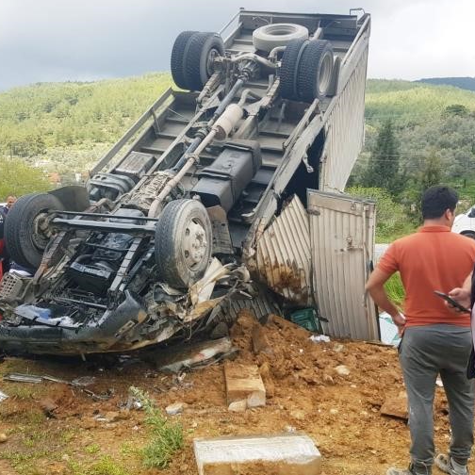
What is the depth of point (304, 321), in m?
5.930
